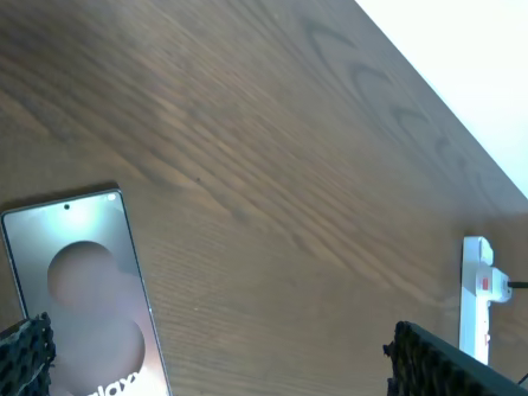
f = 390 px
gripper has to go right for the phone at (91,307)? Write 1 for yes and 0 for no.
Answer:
0
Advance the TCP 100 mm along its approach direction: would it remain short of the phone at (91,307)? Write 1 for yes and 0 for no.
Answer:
1
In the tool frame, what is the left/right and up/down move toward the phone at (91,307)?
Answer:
90 mm left, then 97 mm down
